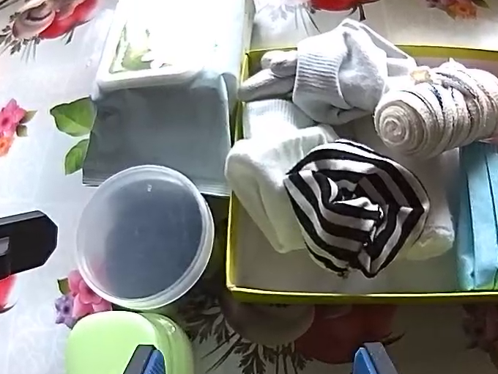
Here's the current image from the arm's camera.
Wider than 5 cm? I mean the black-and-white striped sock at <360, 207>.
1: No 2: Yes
2
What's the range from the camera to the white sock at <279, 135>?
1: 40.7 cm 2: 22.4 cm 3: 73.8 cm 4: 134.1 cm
2
